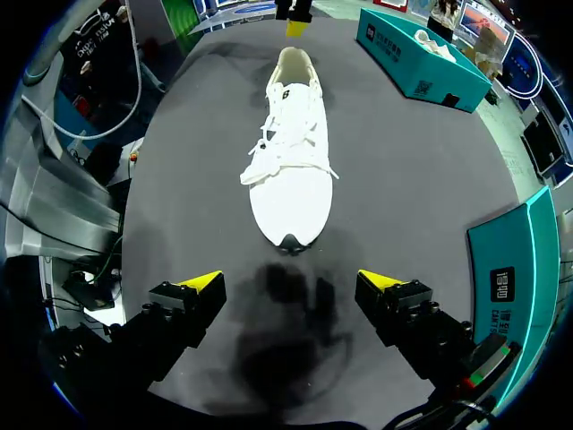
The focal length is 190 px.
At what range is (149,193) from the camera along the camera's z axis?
0.280 metres

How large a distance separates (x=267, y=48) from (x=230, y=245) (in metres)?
0.561

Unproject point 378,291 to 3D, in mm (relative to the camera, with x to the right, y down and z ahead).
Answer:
(46, 44, 83)

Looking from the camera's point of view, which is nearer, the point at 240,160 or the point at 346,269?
the point at 346,269

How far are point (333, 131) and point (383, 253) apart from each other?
0.211m

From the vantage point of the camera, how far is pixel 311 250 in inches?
9.34

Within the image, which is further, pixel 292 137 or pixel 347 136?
pixel 347 136

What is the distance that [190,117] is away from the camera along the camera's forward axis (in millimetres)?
336

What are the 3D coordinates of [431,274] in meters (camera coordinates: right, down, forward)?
(0.211, 0.102, 0.211)

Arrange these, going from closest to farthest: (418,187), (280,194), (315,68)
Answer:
(280,194), (418,187), (315,68)

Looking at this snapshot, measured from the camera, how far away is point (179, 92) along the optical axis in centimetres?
38.0

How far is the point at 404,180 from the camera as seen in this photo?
26.3cm

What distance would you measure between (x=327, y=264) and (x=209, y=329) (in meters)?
0.187

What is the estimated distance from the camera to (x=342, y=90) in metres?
0.337

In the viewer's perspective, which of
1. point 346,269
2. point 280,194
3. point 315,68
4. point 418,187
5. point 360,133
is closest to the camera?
point 280,194

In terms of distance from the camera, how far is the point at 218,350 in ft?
0.632

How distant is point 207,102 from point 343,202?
1.160ft

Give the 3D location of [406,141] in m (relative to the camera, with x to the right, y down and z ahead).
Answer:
(0.215, -0.119, 0.288)

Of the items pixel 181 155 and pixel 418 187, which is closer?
pixel 418 187

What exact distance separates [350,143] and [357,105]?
0.353 feet

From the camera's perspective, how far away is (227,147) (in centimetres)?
29.9

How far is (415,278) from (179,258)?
1.131ft

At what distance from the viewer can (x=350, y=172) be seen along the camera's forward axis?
27.1 cm
